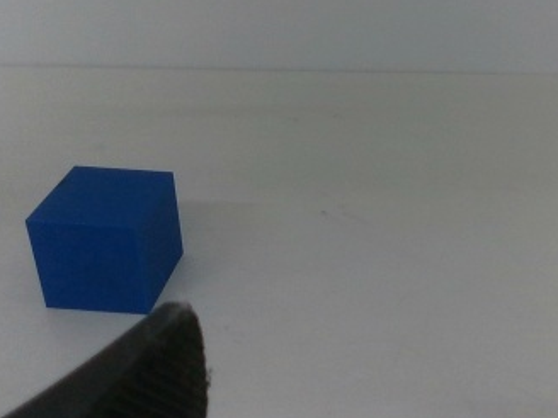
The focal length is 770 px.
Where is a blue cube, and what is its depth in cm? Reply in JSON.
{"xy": [106, 238], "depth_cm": 35.1}
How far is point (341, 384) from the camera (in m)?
0.33
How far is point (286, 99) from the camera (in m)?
0.60
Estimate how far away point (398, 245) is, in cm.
42.5
